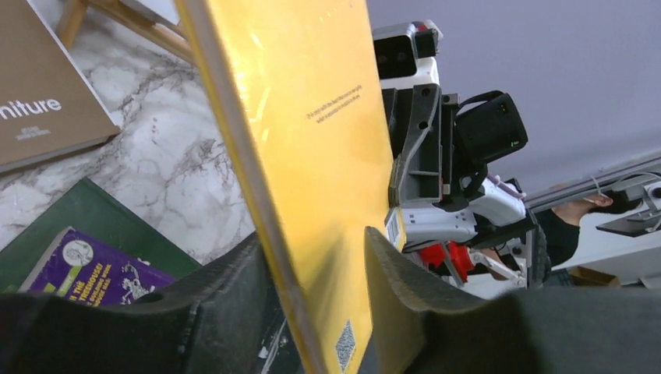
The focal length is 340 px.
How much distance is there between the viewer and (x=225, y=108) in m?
0.105

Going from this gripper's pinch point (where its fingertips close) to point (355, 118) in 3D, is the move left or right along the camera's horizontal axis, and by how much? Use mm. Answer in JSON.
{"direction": "right", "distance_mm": 19}

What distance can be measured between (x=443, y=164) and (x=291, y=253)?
0.215 m

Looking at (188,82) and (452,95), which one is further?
(188,82)

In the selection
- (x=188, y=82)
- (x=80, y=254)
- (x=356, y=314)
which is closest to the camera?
(x=356, y=314)

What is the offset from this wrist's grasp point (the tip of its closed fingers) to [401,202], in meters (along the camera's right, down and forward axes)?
(0.054, -0.011, 0.086)

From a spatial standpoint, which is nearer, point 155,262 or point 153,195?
point 155,262

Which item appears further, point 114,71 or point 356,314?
point 114,71

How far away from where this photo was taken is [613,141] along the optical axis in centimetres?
69.5

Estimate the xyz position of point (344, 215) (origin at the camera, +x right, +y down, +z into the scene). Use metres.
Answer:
(0.005, 0.012, 0.166)

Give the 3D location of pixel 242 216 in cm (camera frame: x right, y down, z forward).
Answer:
(-14.3, 3.9, 52.7)

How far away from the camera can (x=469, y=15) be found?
0.642m

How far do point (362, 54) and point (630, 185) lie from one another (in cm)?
79.3

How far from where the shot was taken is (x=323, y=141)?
150 millimetres

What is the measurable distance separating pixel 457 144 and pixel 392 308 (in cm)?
30.7

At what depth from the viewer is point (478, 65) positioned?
681 mm

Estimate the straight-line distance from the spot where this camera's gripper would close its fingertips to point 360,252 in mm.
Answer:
43

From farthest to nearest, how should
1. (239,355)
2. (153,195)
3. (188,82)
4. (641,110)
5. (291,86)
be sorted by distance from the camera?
(641,110)
(188,82)
(153,195)
(291,86)
(239,355)

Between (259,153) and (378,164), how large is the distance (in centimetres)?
11.8

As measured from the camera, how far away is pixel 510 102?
0.326 metres

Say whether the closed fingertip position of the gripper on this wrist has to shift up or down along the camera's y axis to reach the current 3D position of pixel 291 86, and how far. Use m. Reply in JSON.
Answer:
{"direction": "up", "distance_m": 0.059}

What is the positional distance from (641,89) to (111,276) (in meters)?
0.903

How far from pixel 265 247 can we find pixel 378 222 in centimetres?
10.1

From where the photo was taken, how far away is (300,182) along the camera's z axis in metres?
0.131

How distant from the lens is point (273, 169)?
117 mm

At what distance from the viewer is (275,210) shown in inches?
4.61

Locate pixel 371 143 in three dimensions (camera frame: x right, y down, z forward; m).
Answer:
(0.023, -0.029, 0.207)
